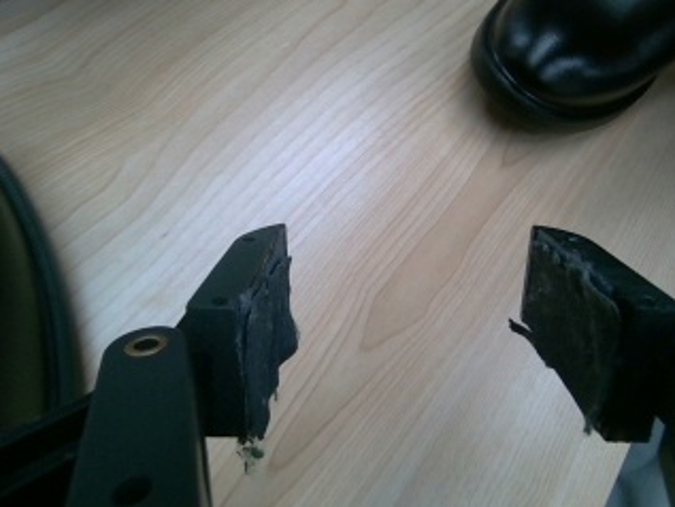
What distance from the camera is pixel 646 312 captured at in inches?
2.65

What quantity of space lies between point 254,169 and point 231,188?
0.01 m

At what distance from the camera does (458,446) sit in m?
0.19

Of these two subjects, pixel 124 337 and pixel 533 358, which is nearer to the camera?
pixel 124 337

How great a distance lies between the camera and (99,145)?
204 mm

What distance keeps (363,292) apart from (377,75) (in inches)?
4.78

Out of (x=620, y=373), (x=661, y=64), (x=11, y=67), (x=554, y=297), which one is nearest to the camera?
(x=620, y=373)

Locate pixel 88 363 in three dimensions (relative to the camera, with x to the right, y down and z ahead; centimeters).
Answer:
(-9.2, 4.1, 17.5)

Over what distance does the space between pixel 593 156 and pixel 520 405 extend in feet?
0.51

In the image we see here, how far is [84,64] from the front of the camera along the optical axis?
0.705 feet

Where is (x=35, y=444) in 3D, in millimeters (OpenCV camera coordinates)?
(-40, 26, 64)

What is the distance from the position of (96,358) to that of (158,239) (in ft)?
0.17

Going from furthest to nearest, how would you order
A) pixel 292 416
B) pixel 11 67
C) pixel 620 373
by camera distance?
pixel 11 67, pixel 292 416, pixel 620 373

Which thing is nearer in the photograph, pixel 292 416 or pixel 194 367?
pixel 194 367

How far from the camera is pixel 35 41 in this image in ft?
0.70

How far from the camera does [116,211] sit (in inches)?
7.70

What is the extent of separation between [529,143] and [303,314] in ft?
0.53

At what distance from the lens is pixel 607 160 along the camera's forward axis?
0.26 meters

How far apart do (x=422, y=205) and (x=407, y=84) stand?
0.07 metres

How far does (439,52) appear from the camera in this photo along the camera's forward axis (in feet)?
0.86

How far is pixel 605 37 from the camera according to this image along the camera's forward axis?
21.9 cm

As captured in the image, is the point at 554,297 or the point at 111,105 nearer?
the point at 554,297

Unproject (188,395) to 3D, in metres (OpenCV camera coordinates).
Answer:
(-0.019, 0.019, 0.061)
